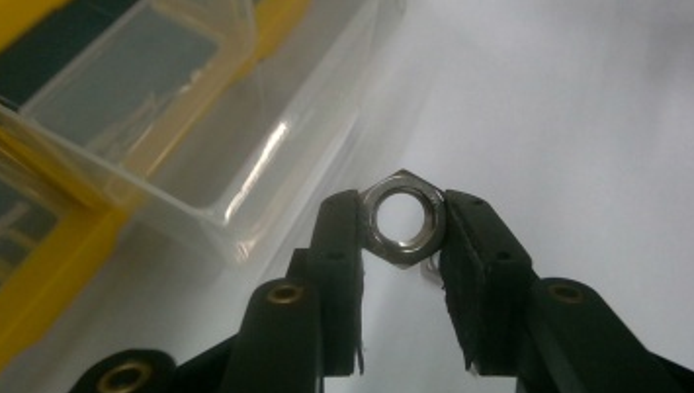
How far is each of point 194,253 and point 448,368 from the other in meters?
0.139

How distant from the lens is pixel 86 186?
0.182 metres

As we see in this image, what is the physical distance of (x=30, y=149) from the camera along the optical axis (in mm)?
151

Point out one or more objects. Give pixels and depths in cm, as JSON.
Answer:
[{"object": "steel hex nut", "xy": [401, 221], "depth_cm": 23.3}]

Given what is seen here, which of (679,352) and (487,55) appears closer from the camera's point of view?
(679,352)

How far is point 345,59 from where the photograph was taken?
0.904 feet

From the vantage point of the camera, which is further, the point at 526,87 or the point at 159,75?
the point at 526,87

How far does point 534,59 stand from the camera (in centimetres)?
29.2

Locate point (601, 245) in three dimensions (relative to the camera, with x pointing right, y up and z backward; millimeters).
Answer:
(148, -28, -241)

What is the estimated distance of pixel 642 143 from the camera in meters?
0.273

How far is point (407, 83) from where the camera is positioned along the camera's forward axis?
273 millimetres

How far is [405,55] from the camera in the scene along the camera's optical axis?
0.925 ft

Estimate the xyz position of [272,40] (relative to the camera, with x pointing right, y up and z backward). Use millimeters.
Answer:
(-45, 96, -261)

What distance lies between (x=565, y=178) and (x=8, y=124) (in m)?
0.269

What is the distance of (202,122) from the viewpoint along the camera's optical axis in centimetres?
24.6

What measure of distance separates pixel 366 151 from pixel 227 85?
0.093 meters

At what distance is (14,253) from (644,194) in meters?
0.338

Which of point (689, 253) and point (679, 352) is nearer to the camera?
point (679, 352)
